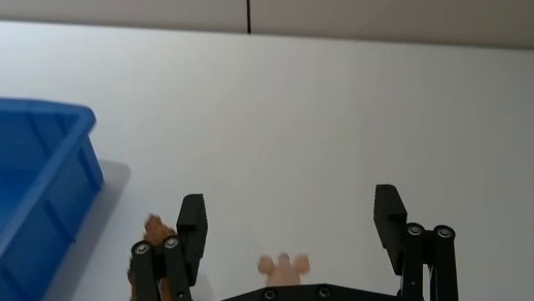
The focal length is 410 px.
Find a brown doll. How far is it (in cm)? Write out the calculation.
Location: (285, 273)
Opposite edges: (258, 270), (309, 267)
Size in pixels = √((309 - 258)² + (270 - 267)²) = 51 px
Real size ≈ 3.5 cm
Distance from the camera = focal length × real size / size in pixels = 410 × 3.5 / 51 = 28.1 cm
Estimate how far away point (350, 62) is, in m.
0.471
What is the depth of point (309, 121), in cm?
39.8
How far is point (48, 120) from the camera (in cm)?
30.6
